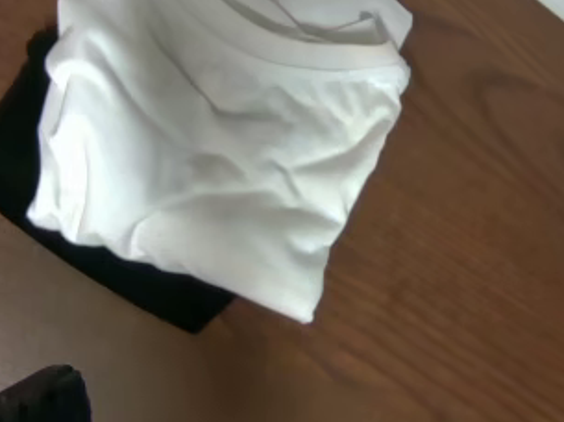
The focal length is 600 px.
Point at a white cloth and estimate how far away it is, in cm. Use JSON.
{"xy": [217, 123], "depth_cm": 32.1}
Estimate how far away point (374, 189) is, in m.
0.439
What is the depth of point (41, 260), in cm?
34.3
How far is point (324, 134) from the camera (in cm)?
34.9
